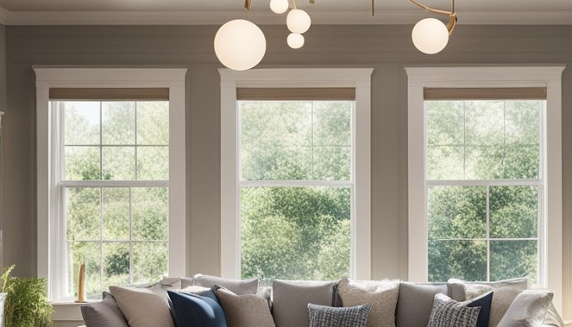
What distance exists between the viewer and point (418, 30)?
13.4 ft

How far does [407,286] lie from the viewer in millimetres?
5835

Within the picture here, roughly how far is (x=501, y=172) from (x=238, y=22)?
3.61 metres

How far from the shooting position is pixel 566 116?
6690mm

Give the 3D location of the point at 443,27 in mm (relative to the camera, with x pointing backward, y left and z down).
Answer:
(-3984, -724, -625)

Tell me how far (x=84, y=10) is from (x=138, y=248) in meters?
1.89

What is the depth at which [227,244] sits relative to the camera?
6.94m

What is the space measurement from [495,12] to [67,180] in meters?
3.64

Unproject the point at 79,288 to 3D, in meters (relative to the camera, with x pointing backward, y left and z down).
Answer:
(-6.93, 1.59, 0.98)

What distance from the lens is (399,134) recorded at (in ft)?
22.4

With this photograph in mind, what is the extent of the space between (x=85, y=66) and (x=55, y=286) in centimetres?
177

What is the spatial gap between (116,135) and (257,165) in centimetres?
115

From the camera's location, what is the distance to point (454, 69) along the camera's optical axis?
6781 millimetres

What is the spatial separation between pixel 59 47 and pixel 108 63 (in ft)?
1.36

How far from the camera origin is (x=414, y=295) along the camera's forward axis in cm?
575

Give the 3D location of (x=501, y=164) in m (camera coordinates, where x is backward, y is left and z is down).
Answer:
(-6.79, -1.71, 0.00)

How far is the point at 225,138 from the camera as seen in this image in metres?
7.01

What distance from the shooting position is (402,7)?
6.63m
